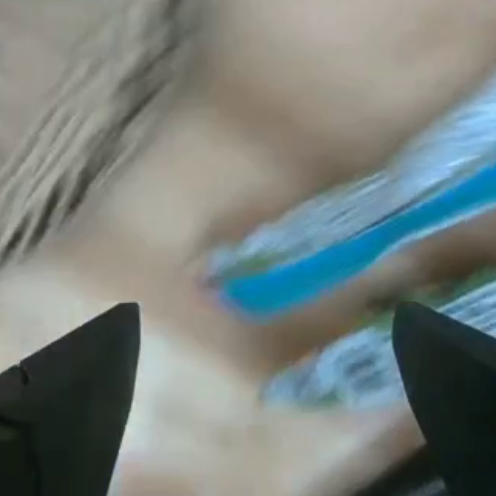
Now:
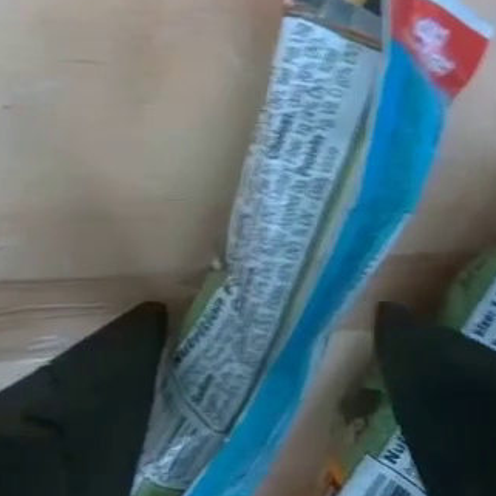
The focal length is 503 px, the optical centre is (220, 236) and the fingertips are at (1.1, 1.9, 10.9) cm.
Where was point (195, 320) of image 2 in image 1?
[351, 185]
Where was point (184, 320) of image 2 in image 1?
[344, 184]
